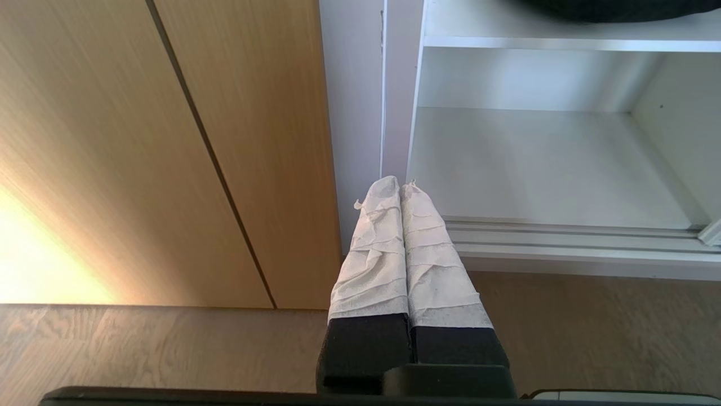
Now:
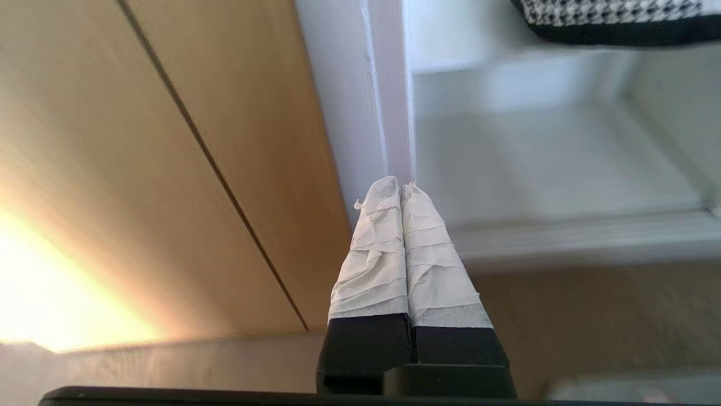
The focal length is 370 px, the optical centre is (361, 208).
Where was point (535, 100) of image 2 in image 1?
[537, 103]
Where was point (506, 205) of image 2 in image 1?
[496, 204]
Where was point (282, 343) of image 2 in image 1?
[247, 319]
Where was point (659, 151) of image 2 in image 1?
[654, 170]
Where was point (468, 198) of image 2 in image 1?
[459, 193]
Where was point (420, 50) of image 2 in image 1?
[435, 25]
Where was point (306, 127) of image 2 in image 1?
[303, 76]
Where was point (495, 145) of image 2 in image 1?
[492, 143]
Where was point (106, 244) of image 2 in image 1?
[61, 186]
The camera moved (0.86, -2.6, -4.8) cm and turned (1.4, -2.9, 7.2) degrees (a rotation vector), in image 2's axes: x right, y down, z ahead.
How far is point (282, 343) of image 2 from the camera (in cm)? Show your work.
In image 1: (247, 319)
Lens distortion: small
Without the rotation = (247, 319) rotated by (-1.4, 2.9, -7.2) degrees = (282, 340)
Parallax in y = 340 - 343 = -3 px, too small to triangulate
Estimated depth ≈ 87.7 cm
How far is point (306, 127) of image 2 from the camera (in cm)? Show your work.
In image 1: (303, 76)
Lens distortion: small
Without the rotation = (303, 76) rotated by (-1.4, 2.9, -7.2) degrees = (307, 94)
Parallax in y = 94 - 127 = -33 px
Pixels from centre = 94 - 208 = -114 px
Depth = (focal length * move down - pixels from centre * move ahead) / parallax = (370 * (-2.6) - (-114) * (-4.8)) / (-33) = (-962 - 547.2) / (-33) = -1509.2 / (-33) = 45.7 cm
